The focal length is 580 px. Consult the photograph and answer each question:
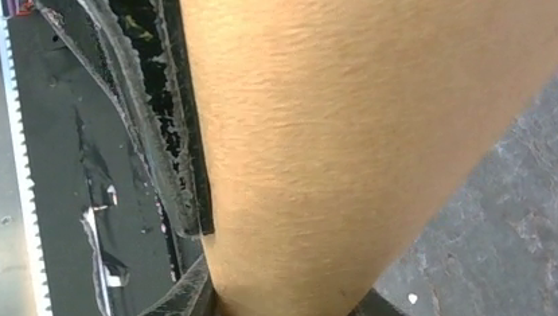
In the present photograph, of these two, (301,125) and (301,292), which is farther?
(301,292)

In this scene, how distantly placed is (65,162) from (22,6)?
0.165 metres

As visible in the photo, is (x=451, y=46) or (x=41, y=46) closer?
(x=451, y=46)

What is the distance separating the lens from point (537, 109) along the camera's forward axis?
1.482 feet

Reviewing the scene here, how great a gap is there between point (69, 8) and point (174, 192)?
4.1 centimetres

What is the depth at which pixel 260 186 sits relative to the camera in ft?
0.269

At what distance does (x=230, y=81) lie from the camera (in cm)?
7.6

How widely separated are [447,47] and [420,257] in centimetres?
39.8

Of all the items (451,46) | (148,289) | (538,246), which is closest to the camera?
(451,46)

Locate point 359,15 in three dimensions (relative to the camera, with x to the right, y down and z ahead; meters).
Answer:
(0.009, -0.015, 0.064)

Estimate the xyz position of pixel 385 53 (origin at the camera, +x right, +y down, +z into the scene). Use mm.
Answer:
(12, -12, 66)

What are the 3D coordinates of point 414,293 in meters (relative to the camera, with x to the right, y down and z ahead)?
(0.104, 0.104, 0.438)

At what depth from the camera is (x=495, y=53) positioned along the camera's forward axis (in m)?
0.068

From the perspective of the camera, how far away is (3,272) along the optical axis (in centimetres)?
50.7

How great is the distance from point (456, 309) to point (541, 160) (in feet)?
0.431

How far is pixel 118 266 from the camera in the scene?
487 mm

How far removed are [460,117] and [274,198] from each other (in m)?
0.027

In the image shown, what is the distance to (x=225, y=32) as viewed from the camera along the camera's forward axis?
0.073 meters

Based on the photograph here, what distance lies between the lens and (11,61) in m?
0.554

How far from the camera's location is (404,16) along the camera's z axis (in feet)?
0.209

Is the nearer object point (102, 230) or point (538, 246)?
point (538, 246)

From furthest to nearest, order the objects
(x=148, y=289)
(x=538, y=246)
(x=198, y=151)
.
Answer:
(x=148, y=289), (x=538, y=246), (x=198, y=151)

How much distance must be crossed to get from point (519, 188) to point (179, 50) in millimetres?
411
